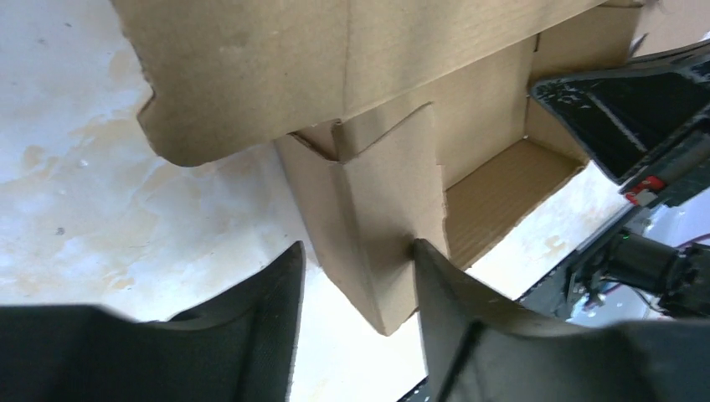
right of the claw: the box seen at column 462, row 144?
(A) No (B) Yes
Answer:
(B) Yes
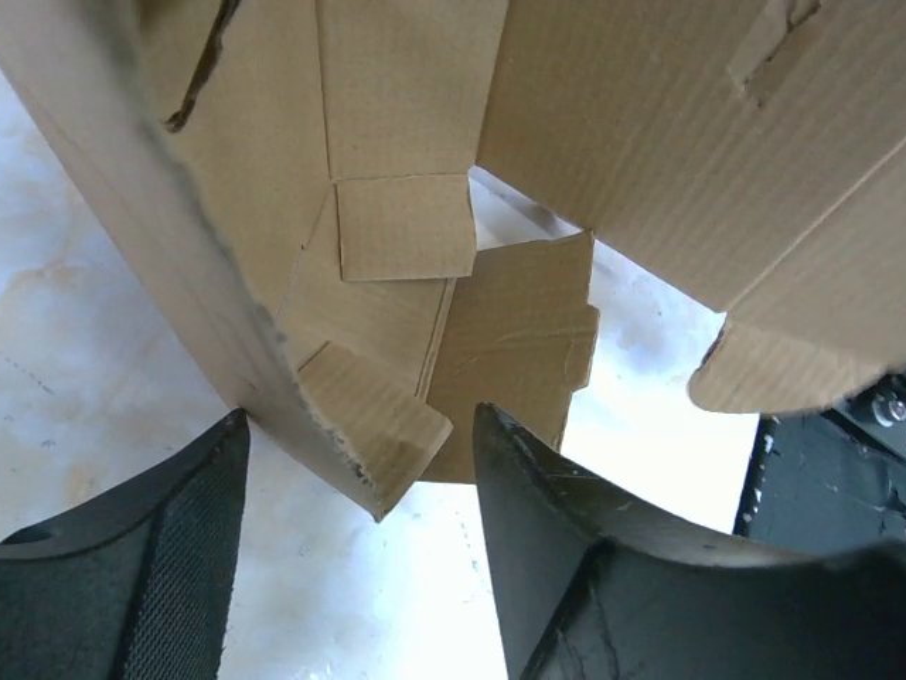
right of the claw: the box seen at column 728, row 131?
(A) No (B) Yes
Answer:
(B) Yes
